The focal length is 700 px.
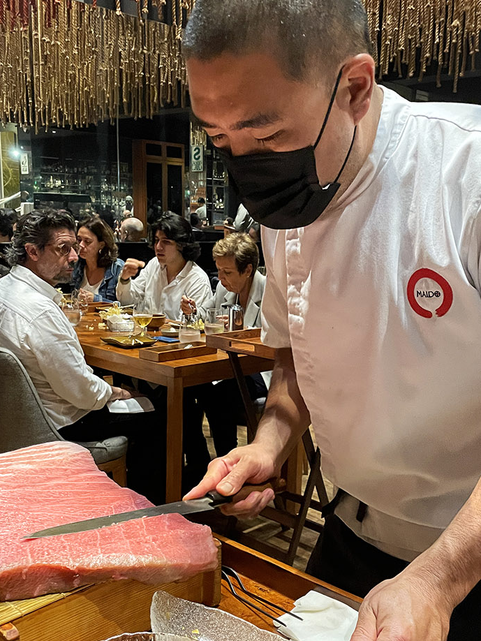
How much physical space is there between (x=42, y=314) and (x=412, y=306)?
2124 mm

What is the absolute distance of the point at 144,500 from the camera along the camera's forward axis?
43.1 inches

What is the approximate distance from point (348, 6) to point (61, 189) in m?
7.20

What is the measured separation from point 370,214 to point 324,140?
0.50ft

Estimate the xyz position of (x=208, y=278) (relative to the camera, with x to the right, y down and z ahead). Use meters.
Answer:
(-0.24, -0.30, 5.18)

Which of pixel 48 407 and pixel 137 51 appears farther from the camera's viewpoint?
pixel 137 51

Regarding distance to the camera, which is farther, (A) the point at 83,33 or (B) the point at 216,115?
(A) the point at 83,33

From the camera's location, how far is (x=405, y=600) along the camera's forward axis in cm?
78

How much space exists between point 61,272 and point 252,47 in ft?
8.16

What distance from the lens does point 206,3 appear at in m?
0.93

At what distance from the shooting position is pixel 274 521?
336 cm

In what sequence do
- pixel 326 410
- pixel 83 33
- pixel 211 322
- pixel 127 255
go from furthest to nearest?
1. pixel 127 255
2. pixel 83 33
3. pixel 211 322
4. pixel 326 410

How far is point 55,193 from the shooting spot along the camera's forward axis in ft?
25.5

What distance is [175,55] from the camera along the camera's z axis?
4734 millimetres

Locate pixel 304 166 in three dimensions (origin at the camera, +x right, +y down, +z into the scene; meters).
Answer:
(0.09, -0.22, 1.03)

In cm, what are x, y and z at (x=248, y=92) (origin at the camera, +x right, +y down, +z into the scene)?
(1, -29, 92)

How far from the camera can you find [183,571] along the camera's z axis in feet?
3.11

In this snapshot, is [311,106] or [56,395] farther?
[56,395]

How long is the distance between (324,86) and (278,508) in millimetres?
2760

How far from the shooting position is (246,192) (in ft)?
3.58

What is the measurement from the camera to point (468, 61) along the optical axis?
4791mm

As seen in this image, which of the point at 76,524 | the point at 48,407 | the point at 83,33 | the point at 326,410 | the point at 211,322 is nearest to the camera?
the point at 76,524

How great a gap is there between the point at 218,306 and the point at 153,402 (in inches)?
36.9
